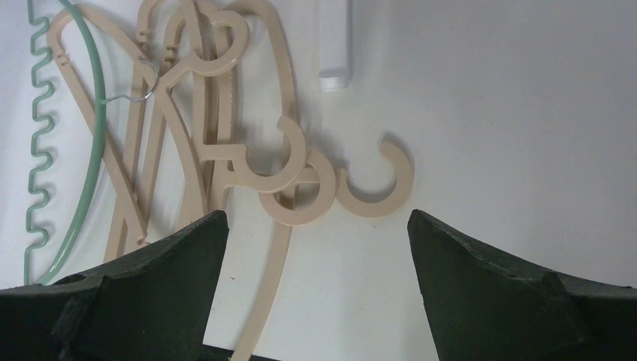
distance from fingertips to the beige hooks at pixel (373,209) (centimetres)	17.1
